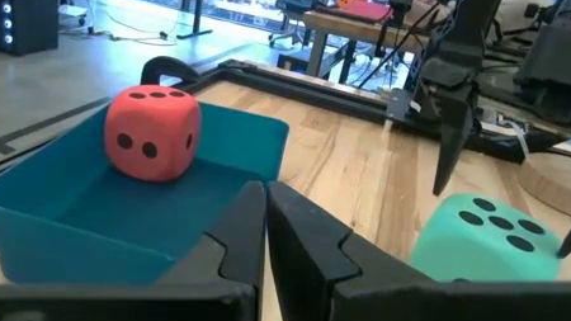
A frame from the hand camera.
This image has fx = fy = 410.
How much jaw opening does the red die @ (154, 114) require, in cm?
My estimate is 9.7 centimeters.
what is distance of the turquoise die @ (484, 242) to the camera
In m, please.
Estimated at 0.279 meters.
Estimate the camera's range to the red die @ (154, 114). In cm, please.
Its depth is about 39.2 centimeters.
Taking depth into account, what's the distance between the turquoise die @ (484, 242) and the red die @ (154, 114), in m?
My estimate is 0.286 meters.
